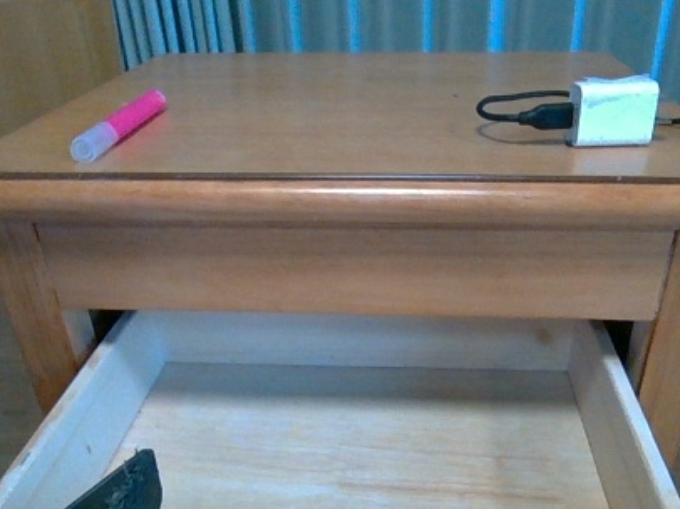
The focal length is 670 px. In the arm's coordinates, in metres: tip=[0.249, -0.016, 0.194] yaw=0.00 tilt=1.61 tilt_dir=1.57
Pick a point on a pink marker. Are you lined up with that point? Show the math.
Pink marker: pixel (118, 128)
Going straight down, the gripper lands: below the picture
Offset right in the picture ≈ -0.172 m
Offset up in the picture ≈ 0.353 m
Picture right, in the arm's axes = (cos(yaw), sin(yaw)) = (cos(0.00), sin(0.00)) = (1.000, 0.000)
Picture up, in the arm's axes = (-sin(yaw), cos(yaw)) = (0.000, 1.000)
Move = offset right × picture right + offset up × picture up = -0.172 × (1.000, 0.000) + 0.353 × (0.000, 1.000) = (-0.172, 0.353) m
New position = tip + move = (0.249, -0.016) + (-0.172, 0.353) = (0.077, 0.337) m
Length of the move = √((-0.172)² + 0.353²) = 0.393 m
Lined up (within 0.02 m)? 0.393 ≥ 0.02, so no
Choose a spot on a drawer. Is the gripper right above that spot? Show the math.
Drawer: pixel (335, 462)
Going straight down, the gripper lands: below the picture
Offset right in the picture ≈ -0.040 m
Offset up in the picture ≈ 0.276 m
Picture right, in the arm's axes = (cos(yaw), sin(yaw)) = (cos(0.00), sin(0.00)) = (1.000, 0.000)
Picture up, in the arm's axes = (-sin(yaw), cos(yaw)) = (0.000, 1.000)
Move = offset right × picture right + offset up × picture up = -0.040 × (1.000, 0.000) + 0.276 × (0.000, 1.000) = (-0.040, 0.276) m
New position = tip + move = (0.249, -0.016) + (-0.040, 0.276) = (0.209, 0.260) m
Length of the move = √((-0.040)² + 0.276²) = 0.279 m
Lined up (within 0.02 m)? 0.279 ≥ 0.02, so no
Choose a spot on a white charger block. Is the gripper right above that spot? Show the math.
White charger block: pixel (613, 109)
Going straight down, the gripper lands: below the picture
Offset right in the picture ≈ 0.132 m
Offset up in the picture ≈ 0.320 m
Picture right, in the arm's axes = (cos(yaw), sin(yaw)) = (cos(0.00), sin(0.00)) = (1.000, 0.000)
Picture up, in the arm's axes = (-sin(yaw), cos(yaw)) = (0.000, 1.000)
Move = offset right × picture right + offset up × picture up = 0.132 × (1.000, 0.000) + 0.320 × (0.000, 1.000) = (0.132, 0.320) m
New position = tip + move = (0.249, -0.016) + (0.132, 0.320) = (0.381, 0.304) m
Length of the move = √(0.132² + 0.320²) = 0.346 m
Lined up (within 0.02 m)? 0.346 ≥ 0.02, so no
